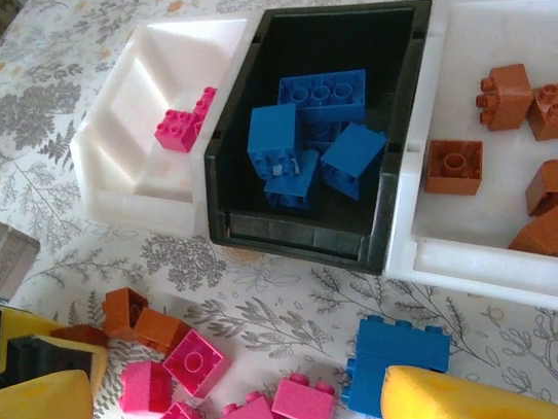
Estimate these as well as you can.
(1) If a laser dot intended for the orange-brown brick at (161, 332) fell on the pink brick at (303, 404), would the dot be off to the right or left of where it should be? Return JSON.
Solution: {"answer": "right"}
(2) Tap the orange-brown brick at (161, 332) on its right side, camera view. Does the orange-brown brick at (161, 332) end up farther or closer, relative to the blue brick at (326, 98)? Return JSON.
Solution: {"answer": "farther"}
(3) If a horizontal line swept down the image from its top edge, which would it touch first, the orange-brown brick at (161, 332) or the pink brick at (303, 404)? Return JSON.
Solution: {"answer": "the orange-brown brick"}
